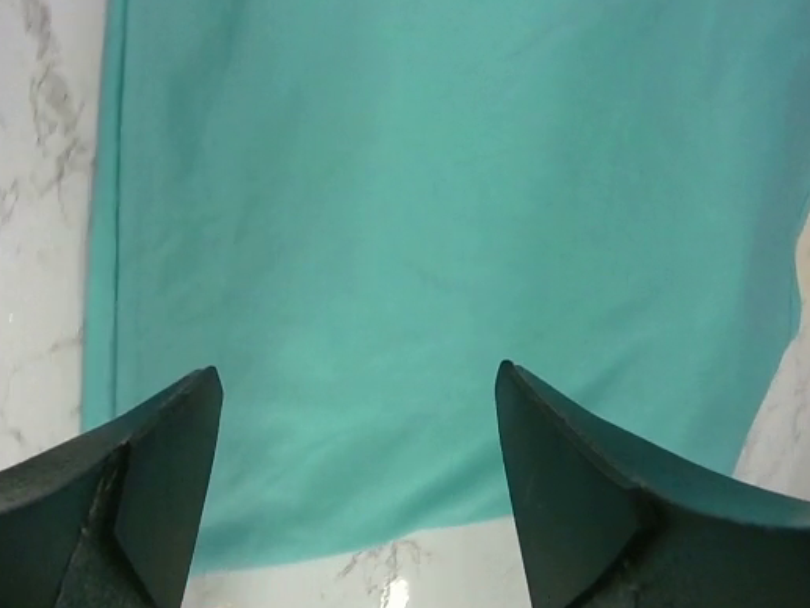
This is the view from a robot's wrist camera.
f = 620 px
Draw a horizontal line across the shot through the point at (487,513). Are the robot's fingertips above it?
Yes.
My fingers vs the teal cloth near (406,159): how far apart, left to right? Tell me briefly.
About 2.9 cm to the right, I think.
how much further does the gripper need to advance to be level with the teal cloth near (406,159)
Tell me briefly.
Approx. 21.3 cm.
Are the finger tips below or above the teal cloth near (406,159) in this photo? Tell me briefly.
The finger tips appear below the teal cloth near (406,159) in the photo.
